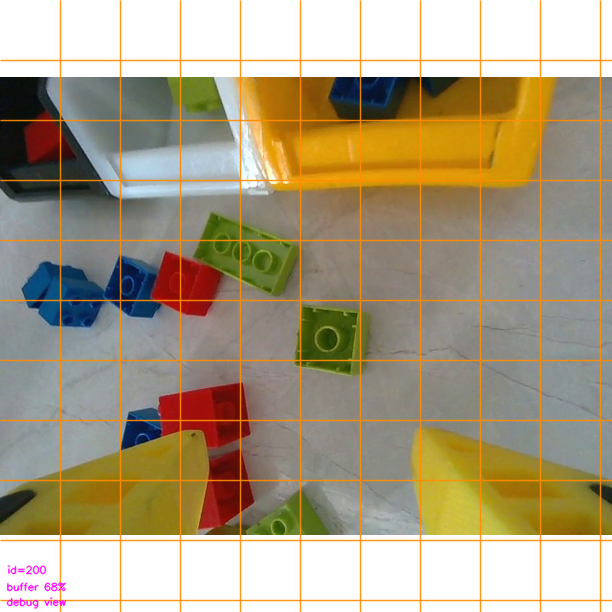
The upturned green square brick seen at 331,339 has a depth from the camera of eight inches.
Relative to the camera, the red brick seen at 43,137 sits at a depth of eleven inches.
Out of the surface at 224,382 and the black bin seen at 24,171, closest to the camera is the surface at 224,382.
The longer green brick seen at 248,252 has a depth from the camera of nine inches.
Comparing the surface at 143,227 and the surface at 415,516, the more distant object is the surface at 143,227.
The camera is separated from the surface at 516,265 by seven inches.
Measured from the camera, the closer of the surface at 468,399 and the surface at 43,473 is the surface at 468,399.
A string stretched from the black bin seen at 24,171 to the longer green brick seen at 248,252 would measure eight inches.
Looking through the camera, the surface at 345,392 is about eight inches away.
